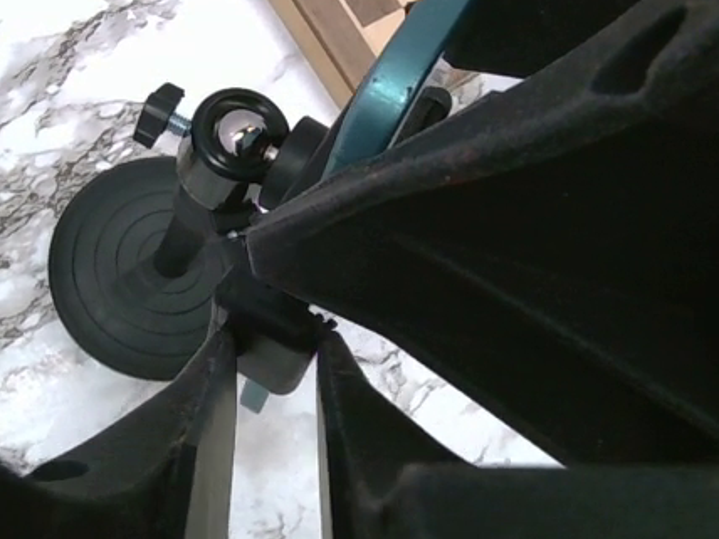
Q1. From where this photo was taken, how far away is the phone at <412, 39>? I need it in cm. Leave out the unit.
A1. 10.1

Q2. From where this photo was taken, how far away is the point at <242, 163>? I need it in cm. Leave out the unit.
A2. 16.9

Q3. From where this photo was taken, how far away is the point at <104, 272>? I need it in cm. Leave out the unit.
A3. 30.1

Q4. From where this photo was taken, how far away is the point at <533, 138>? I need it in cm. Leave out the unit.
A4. 6.6

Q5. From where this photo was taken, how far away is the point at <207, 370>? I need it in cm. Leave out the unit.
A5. 11.4

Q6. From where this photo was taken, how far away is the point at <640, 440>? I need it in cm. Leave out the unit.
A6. 9.1

